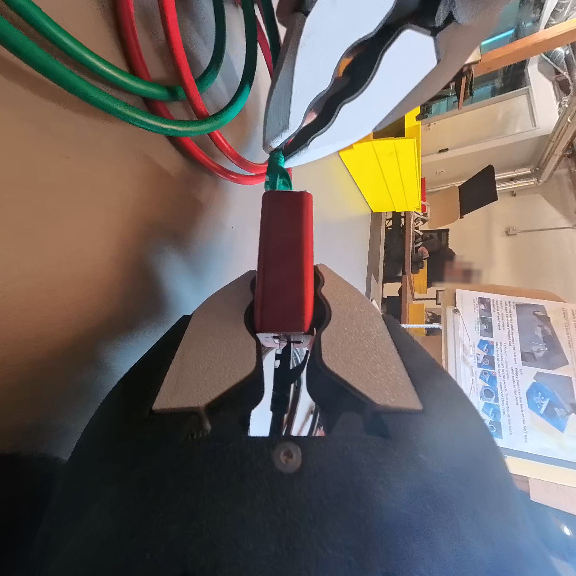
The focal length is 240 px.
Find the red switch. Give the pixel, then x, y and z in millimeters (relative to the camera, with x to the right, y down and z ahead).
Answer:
[286,265], at (-1, -9, 96)

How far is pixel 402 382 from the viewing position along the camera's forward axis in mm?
69

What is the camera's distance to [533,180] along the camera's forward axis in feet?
13.348

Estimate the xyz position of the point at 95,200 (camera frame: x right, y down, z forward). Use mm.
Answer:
(-76, -34, 95)

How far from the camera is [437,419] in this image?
60 mm

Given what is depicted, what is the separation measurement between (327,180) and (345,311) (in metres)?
0.273

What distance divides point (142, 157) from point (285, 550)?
0.463 ft

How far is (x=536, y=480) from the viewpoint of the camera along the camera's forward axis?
1.781 metres

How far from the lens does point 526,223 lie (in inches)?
159.47

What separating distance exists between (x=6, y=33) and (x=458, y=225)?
5.599 m

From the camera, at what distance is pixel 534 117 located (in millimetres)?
4004

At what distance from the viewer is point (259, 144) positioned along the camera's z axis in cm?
19.0

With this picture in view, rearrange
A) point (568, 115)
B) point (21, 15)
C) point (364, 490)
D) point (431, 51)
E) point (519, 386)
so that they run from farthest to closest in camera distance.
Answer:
point (568, 115), point (519, 386), point (431, 51), point (21, 15), point (364, 490)

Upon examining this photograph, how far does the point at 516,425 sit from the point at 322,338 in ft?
1.849

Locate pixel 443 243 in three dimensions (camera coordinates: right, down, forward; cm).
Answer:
(173.6, -49.9, 269.1)

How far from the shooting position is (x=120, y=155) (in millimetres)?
103

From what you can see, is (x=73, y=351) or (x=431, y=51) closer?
(x=73, y=351)

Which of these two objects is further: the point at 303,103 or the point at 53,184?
the point at 303,103
